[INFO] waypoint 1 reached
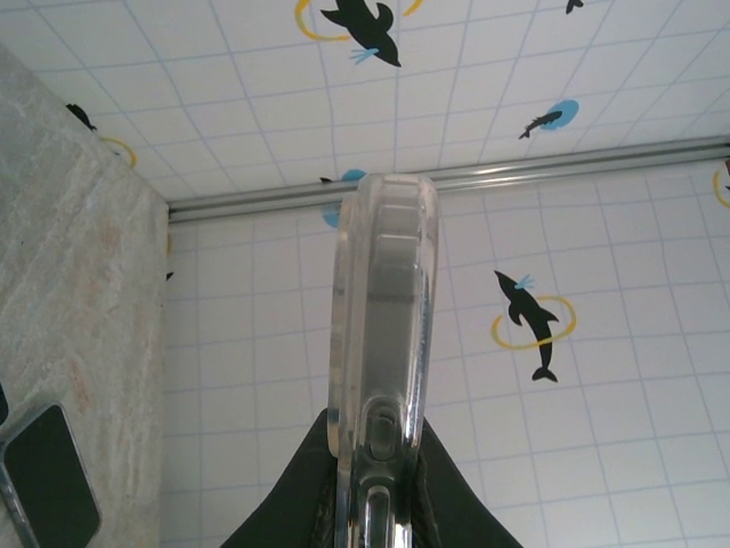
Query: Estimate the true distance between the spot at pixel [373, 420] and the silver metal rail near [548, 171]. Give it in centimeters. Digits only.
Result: 76.8
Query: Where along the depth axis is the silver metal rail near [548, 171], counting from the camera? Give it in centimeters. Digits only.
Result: 74.4
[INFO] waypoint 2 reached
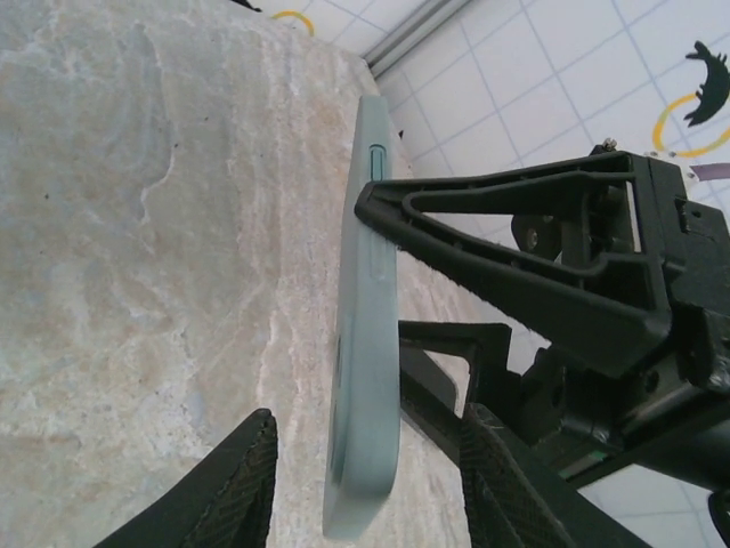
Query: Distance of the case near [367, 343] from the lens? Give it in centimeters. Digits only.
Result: 10.5
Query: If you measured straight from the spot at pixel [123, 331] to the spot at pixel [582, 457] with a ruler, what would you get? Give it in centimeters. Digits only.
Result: 22.0
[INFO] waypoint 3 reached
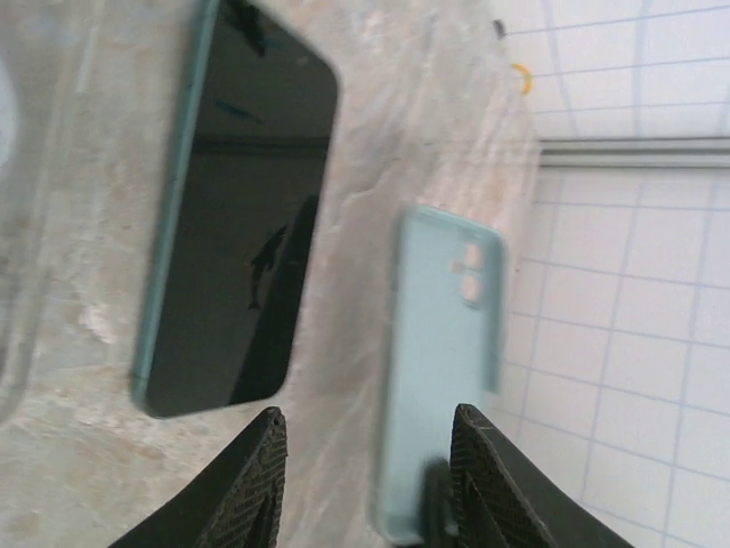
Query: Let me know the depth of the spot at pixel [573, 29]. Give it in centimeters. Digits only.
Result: 40.1
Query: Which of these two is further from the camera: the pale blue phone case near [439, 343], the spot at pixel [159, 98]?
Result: pale blue phone case near [439, 343]
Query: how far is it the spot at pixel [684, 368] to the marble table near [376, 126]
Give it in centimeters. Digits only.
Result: 50.1
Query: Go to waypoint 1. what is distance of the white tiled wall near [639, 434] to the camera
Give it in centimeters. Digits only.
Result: 65.3
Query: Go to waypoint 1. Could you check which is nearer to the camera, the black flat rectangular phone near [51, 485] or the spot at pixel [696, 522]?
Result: black flat rectangular phone near [51, 485]
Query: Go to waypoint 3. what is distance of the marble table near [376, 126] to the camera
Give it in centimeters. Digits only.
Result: 24.7
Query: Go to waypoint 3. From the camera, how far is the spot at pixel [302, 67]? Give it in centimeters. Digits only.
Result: 17.8
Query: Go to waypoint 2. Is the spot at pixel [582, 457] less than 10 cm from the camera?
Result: nope
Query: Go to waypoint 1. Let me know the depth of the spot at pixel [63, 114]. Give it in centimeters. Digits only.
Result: 47.7
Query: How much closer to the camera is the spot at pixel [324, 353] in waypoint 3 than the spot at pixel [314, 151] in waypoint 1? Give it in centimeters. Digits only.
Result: 42.7
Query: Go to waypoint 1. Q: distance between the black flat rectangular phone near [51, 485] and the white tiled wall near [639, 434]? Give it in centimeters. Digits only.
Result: 73.2
